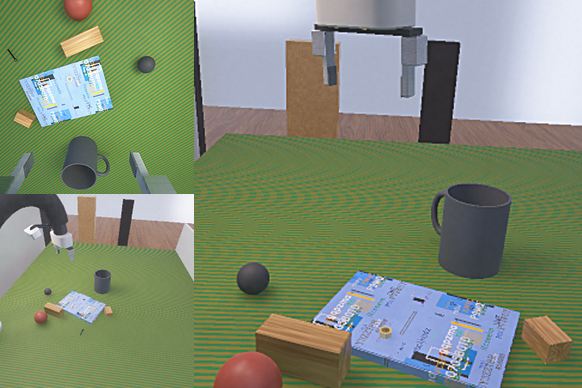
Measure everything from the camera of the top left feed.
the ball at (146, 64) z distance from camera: 13 inches
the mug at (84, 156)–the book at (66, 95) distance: 6 inches
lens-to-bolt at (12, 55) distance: 14 inches
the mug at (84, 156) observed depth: 15 inches
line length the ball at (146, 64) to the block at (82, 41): 6 inches
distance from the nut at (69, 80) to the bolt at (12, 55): 6 inches
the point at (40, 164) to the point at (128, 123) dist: 13 inches
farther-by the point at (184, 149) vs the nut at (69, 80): 4 inches
